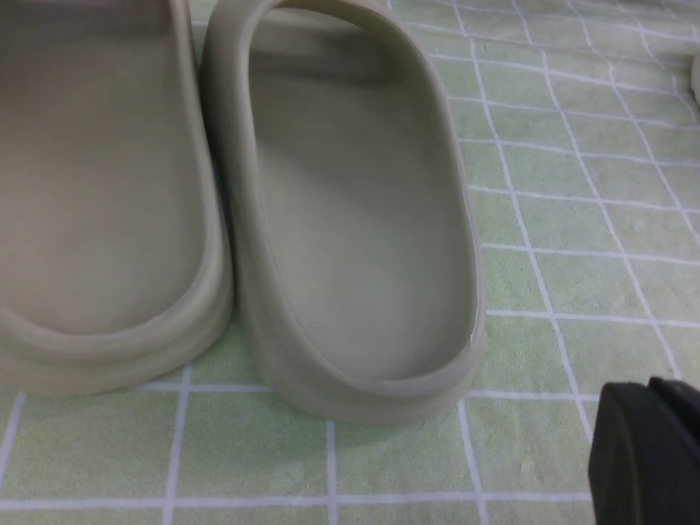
Please tell me the depth of the point at (70,277) as seen from the camera. Use cm.
I'd say 23.0 cm.
Say the depth of the point at (504,166). Use cm.
Roughly 34.1 cm.
Give a pixel on any beige slides, and its distance along the optical axis in cm.
(353,219), 26.5 cm
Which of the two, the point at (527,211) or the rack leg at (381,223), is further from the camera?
I can't answer that: there isn't a rack leg in the photo.
